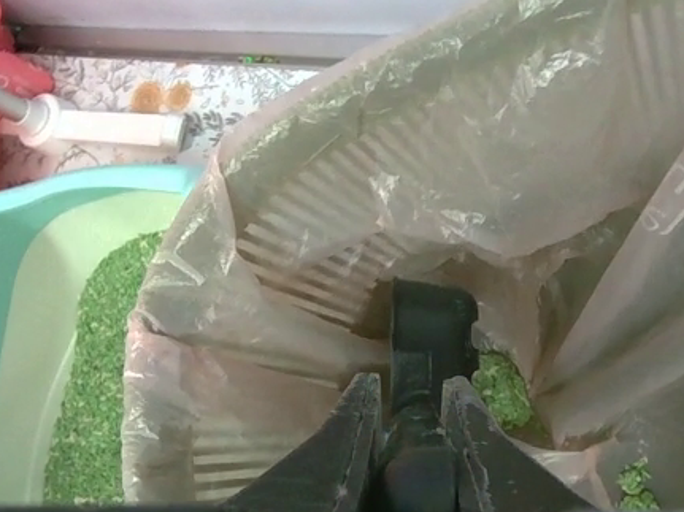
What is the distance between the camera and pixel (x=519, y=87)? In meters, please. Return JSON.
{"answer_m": 0.185}
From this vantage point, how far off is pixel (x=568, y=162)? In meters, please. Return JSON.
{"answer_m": 0.206}
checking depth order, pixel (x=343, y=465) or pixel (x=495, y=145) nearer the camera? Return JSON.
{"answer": "pixel (x=343, y=465)"}
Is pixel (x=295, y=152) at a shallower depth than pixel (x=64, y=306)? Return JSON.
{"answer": true}
